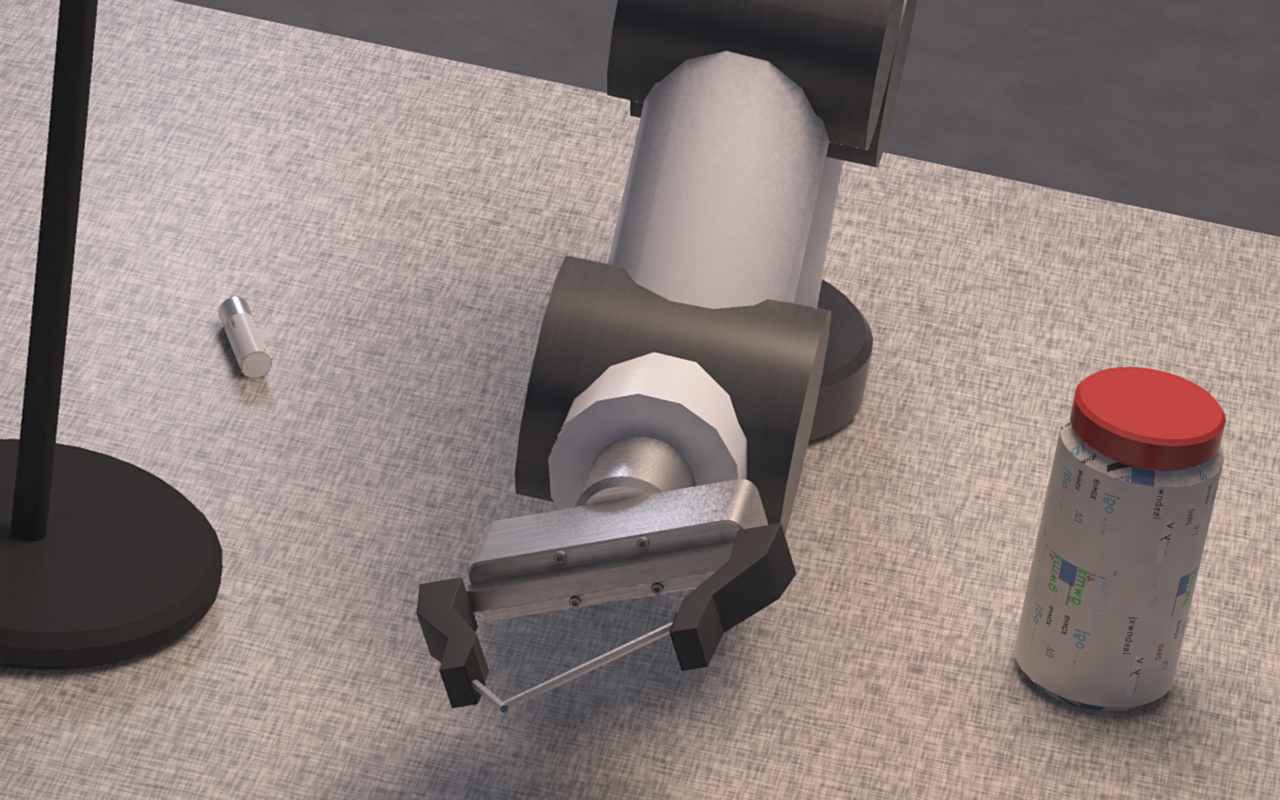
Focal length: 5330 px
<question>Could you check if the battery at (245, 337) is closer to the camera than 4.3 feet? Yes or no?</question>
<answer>no</answer>
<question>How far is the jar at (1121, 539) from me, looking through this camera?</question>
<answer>7.2 feet</answer>
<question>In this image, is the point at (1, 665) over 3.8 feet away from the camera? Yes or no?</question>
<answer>yes</answer>
